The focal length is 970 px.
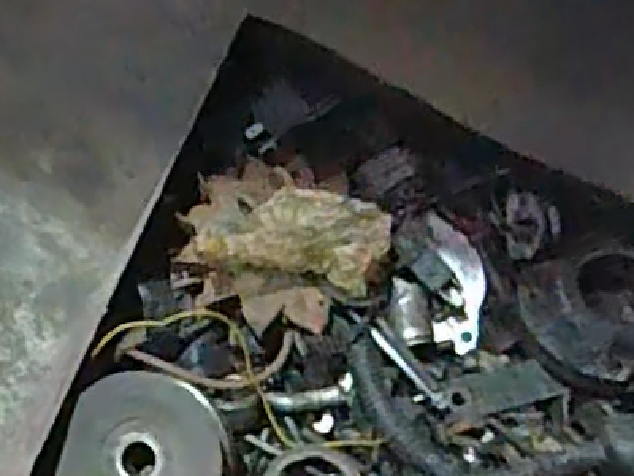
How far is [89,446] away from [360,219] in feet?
0.562

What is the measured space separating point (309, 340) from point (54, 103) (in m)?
0.211

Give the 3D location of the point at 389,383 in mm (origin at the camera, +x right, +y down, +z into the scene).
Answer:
(36, 73, 490)

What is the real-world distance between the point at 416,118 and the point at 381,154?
2.6 centimetres

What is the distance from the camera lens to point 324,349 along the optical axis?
48.5cm

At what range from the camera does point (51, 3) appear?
0.578 m

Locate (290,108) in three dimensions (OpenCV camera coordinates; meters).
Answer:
(-0.015, -0.069, 0.531)

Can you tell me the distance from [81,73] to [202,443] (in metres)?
0.248

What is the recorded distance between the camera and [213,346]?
0.482m

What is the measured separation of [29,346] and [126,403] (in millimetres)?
88

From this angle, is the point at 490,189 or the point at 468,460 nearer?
the point at 468,460

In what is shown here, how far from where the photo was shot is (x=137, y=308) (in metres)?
0.456

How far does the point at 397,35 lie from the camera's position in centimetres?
76.6

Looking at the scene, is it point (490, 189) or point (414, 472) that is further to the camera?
point (490, 189)

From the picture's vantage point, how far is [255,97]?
0.527 meters

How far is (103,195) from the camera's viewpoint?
1.780 ft

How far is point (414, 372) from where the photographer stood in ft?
1.614

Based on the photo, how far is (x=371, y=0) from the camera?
2.454 feet

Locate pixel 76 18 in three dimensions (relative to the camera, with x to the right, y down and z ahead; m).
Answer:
(-0.144, -0.132, 0.579)

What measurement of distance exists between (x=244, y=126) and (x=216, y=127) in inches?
0.61
